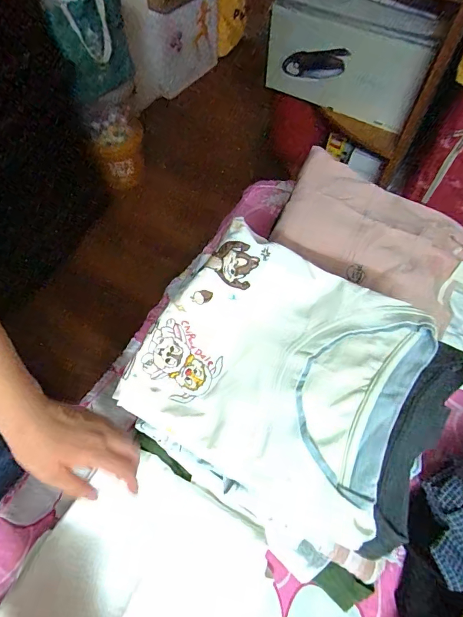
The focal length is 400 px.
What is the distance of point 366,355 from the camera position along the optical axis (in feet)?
1.281

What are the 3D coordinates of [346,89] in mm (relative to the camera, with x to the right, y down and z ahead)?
(322, -614, 1107)

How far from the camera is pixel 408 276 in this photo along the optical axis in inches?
22.74

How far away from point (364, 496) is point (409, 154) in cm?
101.4

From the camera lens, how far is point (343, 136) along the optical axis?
3.863 ft

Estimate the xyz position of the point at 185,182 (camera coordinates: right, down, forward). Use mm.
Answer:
(-189, -517, 1619)

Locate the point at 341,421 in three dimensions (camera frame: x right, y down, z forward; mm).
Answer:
(99, 102, 357)

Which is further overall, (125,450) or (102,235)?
(102,235)

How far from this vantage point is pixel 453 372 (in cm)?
41.7

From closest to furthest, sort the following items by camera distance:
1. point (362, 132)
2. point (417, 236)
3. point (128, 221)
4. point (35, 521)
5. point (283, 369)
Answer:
point (283, 369)
point (35, 521)
point (417, 236)
point (362, 132)
point (128, 221)

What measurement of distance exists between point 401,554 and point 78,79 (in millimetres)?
1278

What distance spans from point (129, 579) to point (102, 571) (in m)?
0.032

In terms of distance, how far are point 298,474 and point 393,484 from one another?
10.3cm

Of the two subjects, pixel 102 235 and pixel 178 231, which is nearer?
pixel 102 235

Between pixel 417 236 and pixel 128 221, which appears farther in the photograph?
pixel 128 221

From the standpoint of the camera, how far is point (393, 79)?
105.7cm

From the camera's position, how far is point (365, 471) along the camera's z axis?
0.333 meters

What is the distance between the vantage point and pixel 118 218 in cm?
146.2

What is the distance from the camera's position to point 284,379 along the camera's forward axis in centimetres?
38.2

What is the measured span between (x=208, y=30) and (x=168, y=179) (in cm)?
61.6

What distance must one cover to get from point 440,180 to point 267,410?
2.920 feet

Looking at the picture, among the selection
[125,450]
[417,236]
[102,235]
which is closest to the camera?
[125,450]

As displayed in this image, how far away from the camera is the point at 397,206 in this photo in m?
0.638
